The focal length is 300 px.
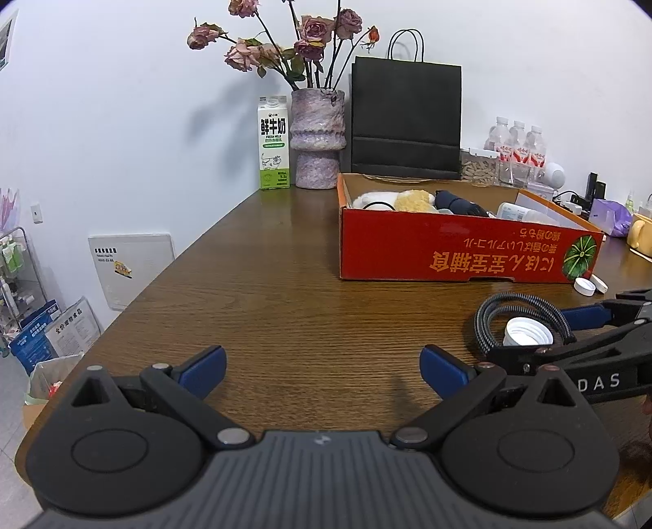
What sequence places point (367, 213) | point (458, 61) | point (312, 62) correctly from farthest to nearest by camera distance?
point (458, 61)
point (312, 62)
point (367, 213)

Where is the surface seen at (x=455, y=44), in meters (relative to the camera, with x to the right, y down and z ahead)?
(0.355, -0.615, 0.592)

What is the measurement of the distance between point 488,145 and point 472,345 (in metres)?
0.723

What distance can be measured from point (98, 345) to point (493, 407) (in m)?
0.272

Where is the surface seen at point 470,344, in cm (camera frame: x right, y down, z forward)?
(11.1, 5.5, 20.7)

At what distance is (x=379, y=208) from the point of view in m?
0.382

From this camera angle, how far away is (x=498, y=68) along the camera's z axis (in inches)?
23.70

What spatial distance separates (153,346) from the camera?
206 millimetres

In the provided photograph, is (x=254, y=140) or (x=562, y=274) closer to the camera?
(x=562, y=274)

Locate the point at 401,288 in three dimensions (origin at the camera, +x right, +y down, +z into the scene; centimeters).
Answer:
(7.4, 1.6, 28.3)

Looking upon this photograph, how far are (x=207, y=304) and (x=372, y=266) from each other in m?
0.157

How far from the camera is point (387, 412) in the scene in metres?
0.159

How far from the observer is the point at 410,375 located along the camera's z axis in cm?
18.4

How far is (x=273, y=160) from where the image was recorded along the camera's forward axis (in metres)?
0.693

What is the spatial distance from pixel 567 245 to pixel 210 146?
85.9cm

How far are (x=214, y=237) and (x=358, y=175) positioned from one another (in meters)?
0.240

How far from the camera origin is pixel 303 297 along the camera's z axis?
0.894 feet

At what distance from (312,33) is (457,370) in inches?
24.50

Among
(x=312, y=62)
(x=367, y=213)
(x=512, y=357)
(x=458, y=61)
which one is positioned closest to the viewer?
(x=512, y=357)

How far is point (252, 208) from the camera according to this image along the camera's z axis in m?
0.554

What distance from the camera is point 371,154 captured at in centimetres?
65.8

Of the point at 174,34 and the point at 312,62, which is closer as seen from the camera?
the point at 312,62

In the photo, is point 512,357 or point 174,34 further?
point 174,34
